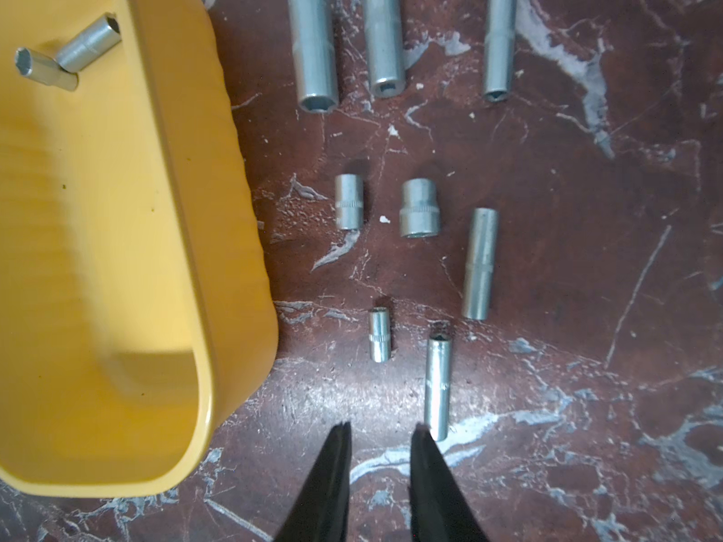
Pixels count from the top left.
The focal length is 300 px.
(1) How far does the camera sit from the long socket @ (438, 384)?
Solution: around 5.7 in
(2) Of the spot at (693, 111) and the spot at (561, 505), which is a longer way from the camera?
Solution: the spot at (561, 505)
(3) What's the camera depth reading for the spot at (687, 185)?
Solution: around 4.5 in
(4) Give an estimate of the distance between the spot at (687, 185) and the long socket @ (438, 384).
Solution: around 5.1 in
